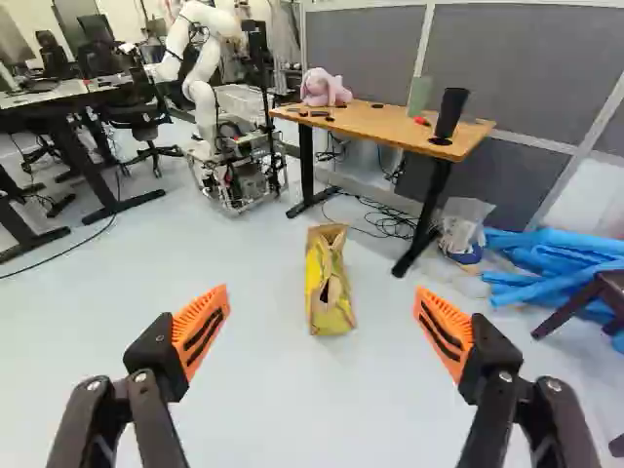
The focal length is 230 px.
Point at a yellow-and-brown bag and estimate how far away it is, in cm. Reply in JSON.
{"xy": [331, 293], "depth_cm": 90.0}
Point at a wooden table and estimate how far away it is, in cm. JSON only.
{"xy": [385, 123], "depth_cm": 110.1}
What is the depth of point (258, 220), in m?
1.701
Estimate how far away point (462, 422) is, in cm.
79.9
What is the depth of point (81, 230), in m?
1.618
